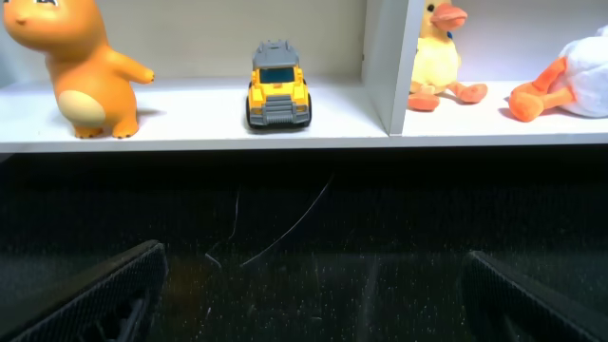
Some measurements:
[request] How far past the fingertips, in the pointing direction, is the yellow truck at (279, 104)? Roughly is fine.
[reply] Approximately 8 inches.
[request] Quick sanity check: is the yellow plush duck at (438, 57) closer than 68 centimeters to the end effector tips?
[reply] yes
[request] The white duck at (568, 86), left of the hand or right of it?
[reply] That's right.
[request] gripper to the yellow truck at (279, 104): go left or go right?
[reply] Pretty sure it's left.
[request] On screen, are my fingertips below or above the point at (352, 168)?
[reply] The fingertips appear below the point at (352, 168) in the frame.
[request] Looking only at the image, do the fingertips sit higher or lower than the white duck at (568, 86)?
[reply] The fingertips are lower in the image.
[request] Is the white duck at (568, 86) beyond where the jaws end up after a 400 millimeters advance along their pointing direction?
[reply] no
